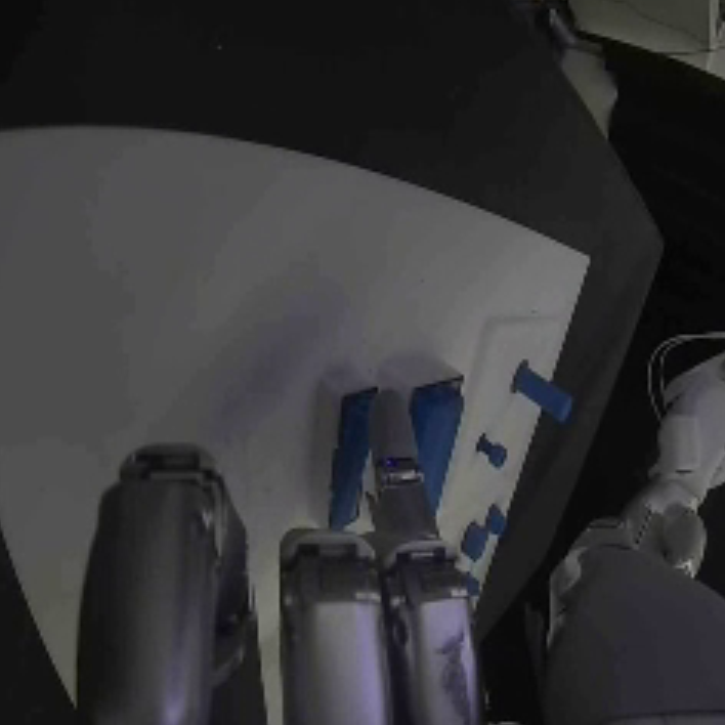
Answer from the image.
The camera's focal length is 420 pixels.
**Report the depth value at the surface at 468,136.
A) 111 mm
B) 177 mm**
B

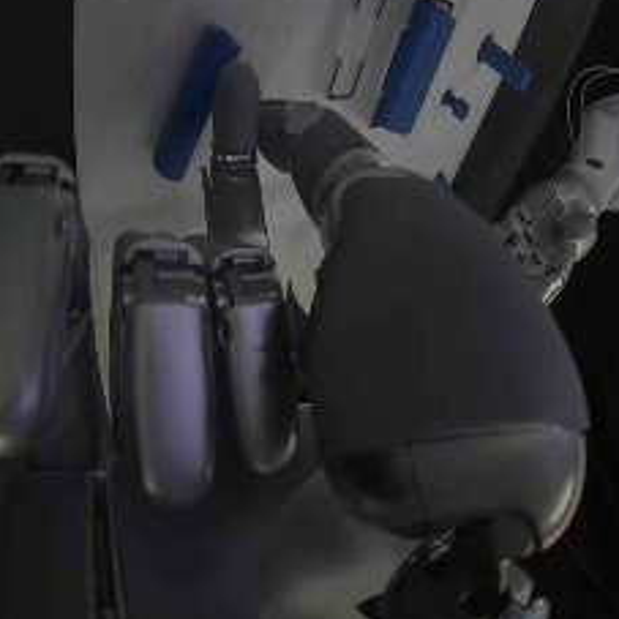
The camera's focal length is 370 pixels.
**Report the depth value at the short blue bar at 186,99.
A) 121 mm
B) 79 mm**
A

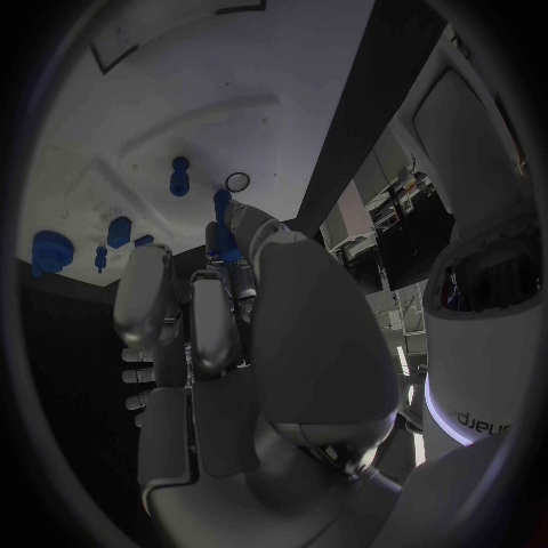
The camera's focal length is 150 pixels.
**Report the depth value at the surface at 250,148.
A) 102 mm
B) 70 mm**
A

